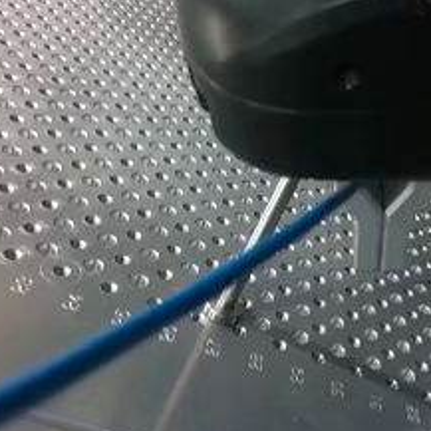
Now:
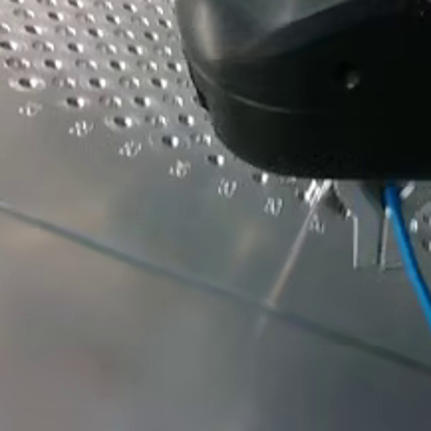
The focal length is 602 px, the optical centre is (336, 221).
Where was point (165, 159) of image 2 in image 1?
[53, 291]
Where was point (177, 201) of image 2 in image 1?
[67, 340]
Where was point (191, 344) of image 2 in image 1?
out of view
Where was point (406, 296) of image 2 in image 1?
[296, 418]
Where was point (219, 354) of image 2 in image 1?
out of view
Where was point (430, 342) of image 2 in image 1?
out of view
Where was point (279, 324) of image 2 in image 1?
out of view
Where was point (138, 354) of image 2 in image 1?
out of view
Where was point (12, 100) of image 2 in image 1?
out of view
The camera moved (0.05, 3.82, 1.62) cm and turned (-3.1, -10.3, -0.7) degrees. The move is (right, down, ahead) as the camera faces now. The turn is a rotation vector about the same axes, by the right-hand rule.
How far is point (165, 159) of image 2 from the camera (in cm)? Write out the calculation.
Match in image 1: (53, 291)
Lens distortion: small
Without the rotation = (53, 291) rotated by (3.1, 10.3, 0.7) degrees = (176, 252)
Parallax in y = 252 - 159 = 93 px
Pixels from centre = 252 - 221 = 31 px
Depth = (focal length · move down - pixels from centre · move ahead) / parallax = (602 · 3.82 - 31 · 1.62) / 93 = (2299.64 - 50.22) / 93 = 2249.42 / 93 = 24.2 cm
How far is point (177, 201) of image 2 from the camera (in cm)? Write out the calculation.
Match in image 1: (67, 340)
Lens distortion: small
Without the rotation = (67, 340) rotated by (3.1, 10.3, 0.7) degrees = (189, 298)
Parallax in y = 298 - 201 = 97 px
Pixels from centre = 298 - 221 = 77 px
Depth = (focal length · move down - pixels from centre · move ahead) / parallax = (602 · 3.82 - 77 · 1.62) / 97 = (2299.64 - 124.74) / 97 = 2174.9 / 97 = 22.4 cm
